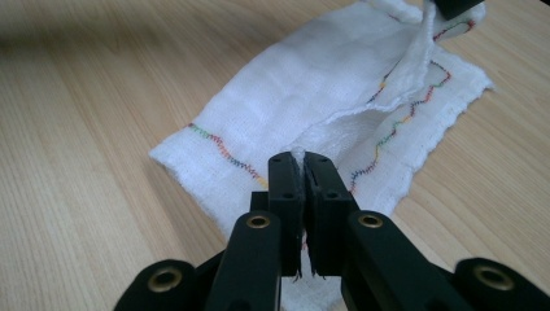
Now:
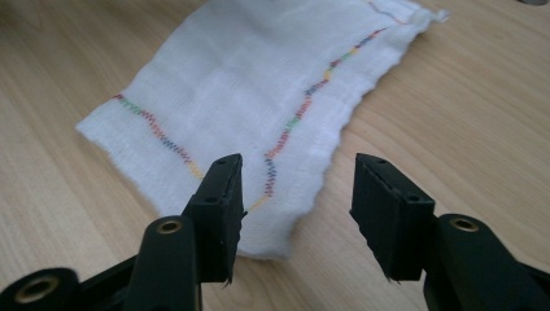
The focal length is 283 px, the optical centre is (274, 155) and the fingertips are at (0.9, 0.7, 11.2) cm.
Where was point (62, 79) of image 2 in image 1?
[135, 107]
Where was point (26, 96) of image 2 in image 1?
[101, 121]
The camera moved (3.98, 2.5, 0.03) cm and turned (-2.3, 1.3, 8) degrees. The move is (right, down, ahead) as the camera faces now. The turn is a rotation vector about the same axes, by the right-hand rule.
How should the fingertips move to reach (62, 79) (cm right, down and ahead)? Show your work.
Same point in image 1: (135, 107)
Lens distortion: small
With the camera's turn undone = (135, 107) rotated by (2.3, -1.3, -8) degrees = (120, 115)
Parallax in x = 120 − 62 = 58 px
Pixels from centre = 120 − 274 = -154 px
Depth = (focal length × move right − pixels from centre × move ahead) ÷ parallax = (283 × 3.98 − (-154) × 0.03) ÷ 58 = (1126.34 − (-4.62)) ÷ 58 = 1130.96 ÷ 58 = 19.5 cm
Right of the camera ≈ -14.8 cm
Down from the camera ≈ -5.3 cm
Offset = (right, down, depth) − fingertips = (-14.8, -5.3, 19.5) − (0.9, 0.7, 11.2) = (-15.7, -6.0, 8.3) cm
Would closing now pinch that exact spot? no
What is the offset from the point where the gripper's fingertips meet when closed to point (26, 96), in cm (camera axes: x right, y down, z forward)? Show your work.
Same point in image 1: (101, 121)
Lens distortion: small
With the camera's turn undone = (101, 121) rotated by (2.3, -1.3, -8) degrees = (87, 134)
Parallax in x = 87 − 26 = 61 px
Pixels from centre = 87 − 274 = -187 px
Depth = (focal length × move right − pixels from centre × move ahead) ÷ parallax = (283 × 3.98 − (-187) × 0.03) ÷ 61 = (1126.34 − (-5.61)) ÷ 61 = 1131.95 ÷ 61 = 18.6 cm
Right of the camera ≈ -16.5 cm
Down from the camera ≈ -3.9 cm
Offset = (right, down, depth) − fingertips = (-16.5, -3.9, 18.6) − (0.9, 0.7, 11.2) = (-17.4, -4.6, 7.4) cm
Would closing now pinch that exact spot? no
